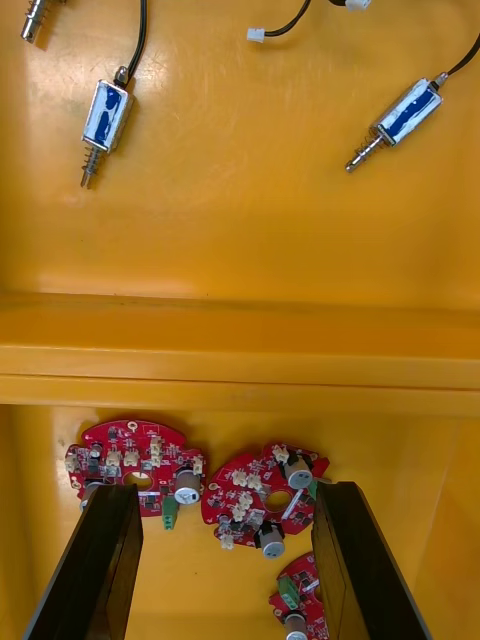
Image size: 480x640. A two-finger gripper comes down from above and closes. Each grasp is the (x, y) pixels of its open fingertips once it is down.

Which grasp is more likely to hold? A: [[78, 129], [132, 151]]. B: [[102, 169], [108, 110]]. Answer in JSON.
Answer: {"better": "A", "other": "too_narrow"}

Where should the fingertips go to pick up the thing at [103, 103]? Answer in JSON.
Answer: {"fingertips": [[70, 123], [137, 157]]}

